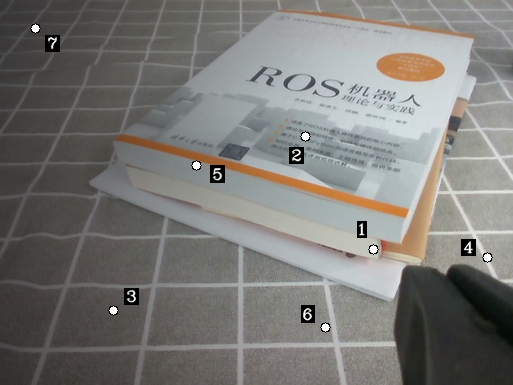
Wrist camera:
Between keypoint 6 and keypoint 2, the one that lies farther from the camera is keypoint 2.
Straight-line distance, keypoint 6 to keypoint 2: 11 centimetres.
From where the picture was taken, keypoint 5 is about 28 centimetres away.
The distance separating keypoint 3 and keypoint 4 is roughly 21 centimetres.
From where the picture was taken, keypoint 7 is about 58 centimetres away.
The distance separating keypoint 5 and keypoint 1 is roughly 11 centimetres.
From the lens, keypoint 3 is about 26 centimetres away.
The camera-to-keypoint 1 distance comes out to 26 centimetres.
